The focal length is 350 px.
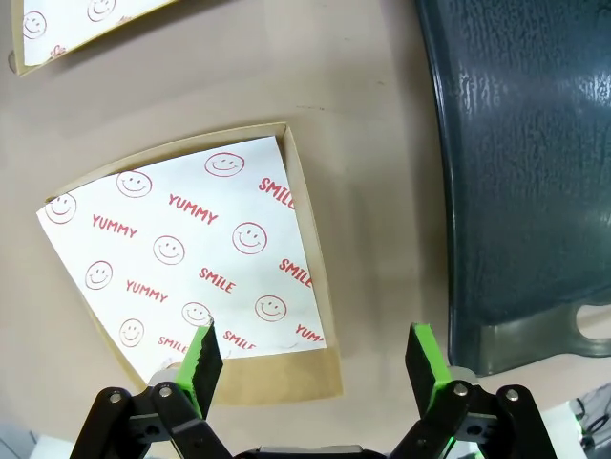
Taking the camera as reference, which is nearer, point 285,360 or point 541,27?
point 541,27

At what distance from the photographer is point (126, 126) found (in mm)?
152

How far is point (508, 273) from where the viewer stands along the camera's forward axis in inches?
6.84

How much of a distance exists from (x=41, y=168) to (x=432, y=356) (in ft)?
0.736

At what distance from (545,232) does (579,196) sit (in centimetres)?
3.1

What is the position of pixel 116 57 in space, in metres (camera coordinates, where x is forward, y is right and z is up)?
(0.138, -0.097, 0.090)

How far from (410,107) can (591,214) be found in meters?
0.130

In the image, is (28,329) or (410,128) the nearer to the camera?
(410,128)

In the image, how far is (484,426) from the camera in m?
0.083

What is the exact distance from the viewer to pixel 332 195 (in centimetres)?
16.3

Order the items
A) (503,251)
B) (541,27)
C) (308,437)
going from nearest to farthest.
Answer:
(541,27) < (503,251) < (308,437)

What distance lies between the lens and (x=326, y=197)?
0.535ft

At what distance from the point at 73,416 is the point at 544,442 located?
14.76 inches

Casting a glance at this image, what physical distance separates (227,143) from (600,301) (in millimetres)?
258

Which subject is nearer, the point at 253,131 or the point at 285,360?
the point at 253,131

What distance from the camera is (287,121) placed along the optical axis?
151 millimetres

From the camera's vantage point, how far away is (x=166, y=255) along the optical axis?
0.173 metres

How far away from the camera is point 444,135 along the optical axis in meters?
0.135

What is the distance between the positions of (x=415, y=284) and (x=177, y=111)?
5.95 inches

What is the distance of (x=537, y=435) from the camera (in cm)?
6.5

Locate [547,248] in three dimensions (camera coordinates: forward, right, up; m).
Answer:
(0.166, 0.136, -0.006)

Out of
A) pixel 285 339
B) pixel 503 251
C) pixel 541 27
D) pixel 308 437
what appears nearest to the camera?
pixel 541 27

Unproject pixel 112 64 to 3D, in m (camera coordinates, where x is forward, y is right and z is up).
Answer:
(0.140, -0.100, 0.087)
